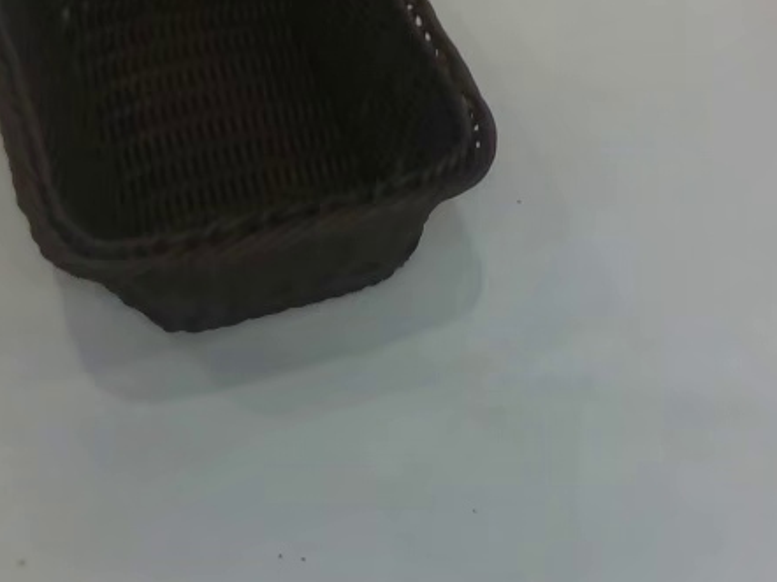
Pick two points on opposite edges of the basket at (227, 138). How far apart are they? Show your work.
Physical size: about 19.8 cm
Opposite edges: (7, 155), (494, 155)
Size in pixels = 494 - 7 = 487 px
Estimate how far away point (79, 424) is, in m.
0.48
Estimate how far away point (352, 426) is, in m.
0.49
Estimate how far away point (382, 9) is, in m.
0.51
